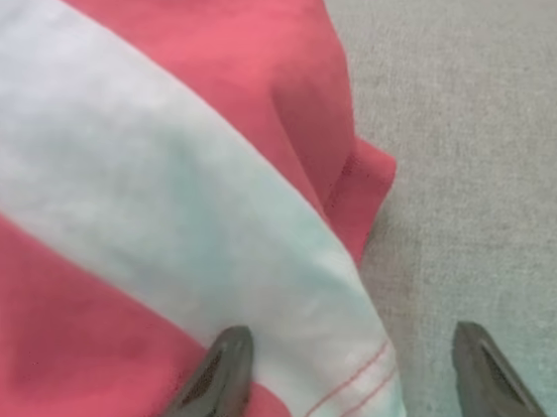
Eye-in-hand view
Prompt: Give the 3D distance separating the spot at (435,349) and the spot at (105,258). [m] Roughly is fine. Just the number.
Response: 0.08

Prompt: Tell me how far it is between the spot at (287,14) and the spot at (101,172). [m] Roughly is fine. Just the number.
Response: 0.06

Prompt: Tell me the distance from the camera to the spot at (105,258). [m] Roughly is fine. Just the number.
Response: 0.10

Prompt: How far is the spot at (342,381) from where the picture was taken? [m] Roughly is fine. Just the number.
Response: 0.10

